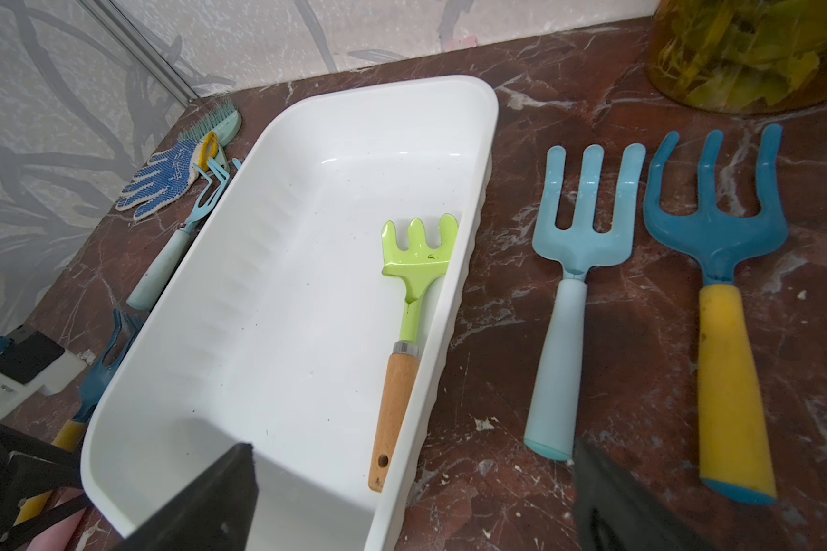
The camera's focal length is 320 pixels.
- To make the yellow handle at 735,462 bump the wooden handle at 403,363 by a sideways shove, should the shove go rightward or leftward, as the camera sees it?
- Leftward.
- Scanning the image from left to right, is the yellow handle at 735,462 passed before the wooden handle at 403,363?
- No.
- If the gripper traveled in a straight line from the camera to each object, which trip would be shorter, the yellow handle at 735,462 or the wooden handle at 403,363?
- The yellow handle.
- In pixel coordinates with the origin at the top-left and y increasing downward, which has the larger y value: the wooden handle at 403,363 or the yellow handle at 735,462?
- The yellow handle.
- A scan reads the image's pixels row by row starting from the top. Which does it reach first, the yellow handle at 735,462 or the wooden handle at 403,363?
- The wooden handle.
